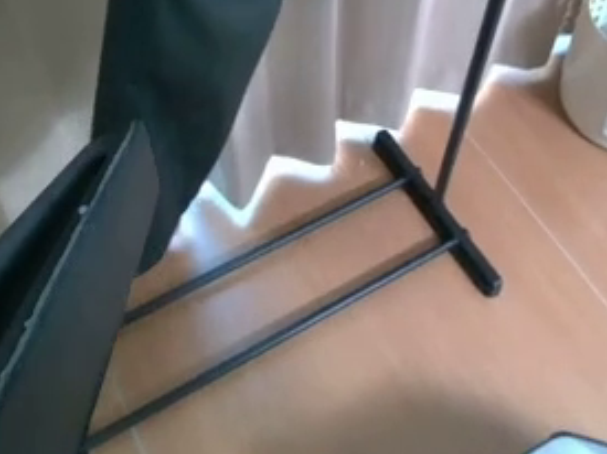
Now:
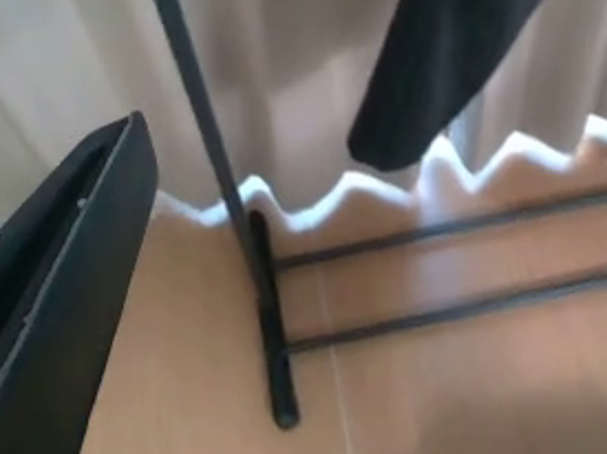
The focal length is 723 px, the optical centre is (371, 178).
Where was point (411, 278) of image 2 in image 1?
[200, 329]
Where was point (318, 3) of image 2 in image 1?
[25, 79]
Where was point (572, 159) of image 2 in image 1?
[331, 167]
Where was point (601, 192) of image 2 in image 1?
[364, 194]
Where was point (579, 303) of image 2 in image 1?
[367, 307]
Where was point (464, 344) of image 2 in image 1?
[268, 381]
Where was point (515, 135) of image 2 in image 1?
[273, 159]
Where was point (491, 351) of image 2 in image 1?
[295, 380]
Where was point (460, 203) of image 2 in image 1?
[233, 239]
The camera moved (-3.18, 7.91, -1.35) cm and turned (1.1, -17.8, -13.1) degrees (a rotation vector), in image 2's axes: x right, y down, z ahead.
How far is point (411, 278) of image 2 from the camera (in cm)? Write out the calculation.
Same point in image 1: (200, 329)
Lens distortion: small
With the camera's turn undone = (200, 329) rotated by (-1.1, 17.8, 13.1) degrees = (395, 322)
Parallax in y = 322 - 278 = 44 px
Pixels from centre = 322 - 178 = 144 px
Depth = (focal length · move down - pixels from centre · move ahead) / parallax = (723 · 7.91 - 144 · (-1.35)) / 44 = (5718.93 - (-194.4)) / 44 = 5913.33 / 44 = 134.4 cm
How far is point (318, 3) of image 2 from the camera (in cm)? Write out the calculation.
Same point in image 1: (25, 79)
Lens distortion: small
With the camera's turn undone = (25, 79) rotated by (-1.1, 17.8, 13.1) degrees = (297, 56)
Parallax in y = 56 - 3 = 53 px
Pixels from centre = 56 - 178 = -122 px
Depth = (focal length · move down - pixels from centre · move ahead) / parallax = (723 · 7.91 - (-122) · (-1.35)) / 53 = (5718.93 - 164.7) / 53 = 5554.23 / 53 = 104.8 cm
